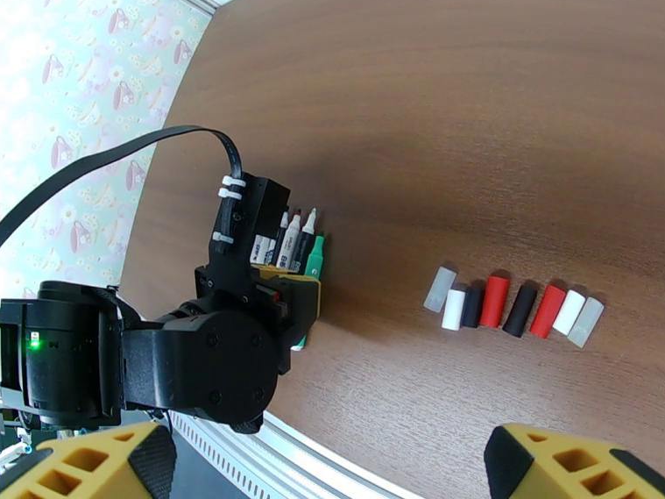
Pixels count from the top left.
Along the line the hand is pointing, how far ahead of the fingertips does the aluminium rail at (288, 444) lie?
=> approx. 173 millimetres
How far must the jaws travel forward to reach the level of the pen caps at (515, 303)?
=> approx. 155 millimetres
Which way must you shift to be aligned with the pen caps at (515, 303): left or right?
=> right
